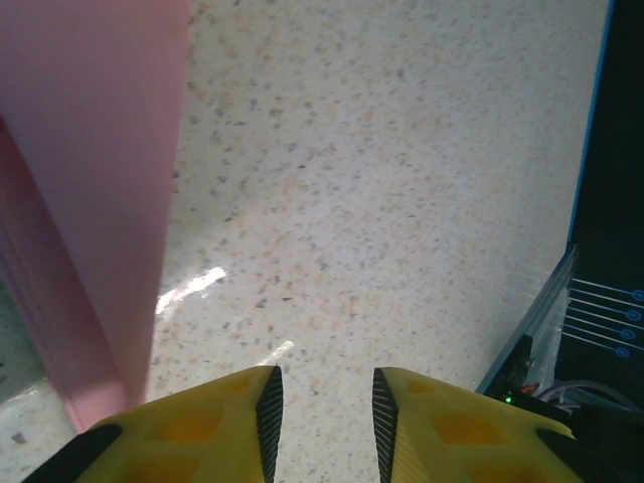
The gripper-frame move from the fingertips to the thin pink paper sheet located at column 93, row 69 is 5 cm to the left, 7 cm up and 2 cm forward.
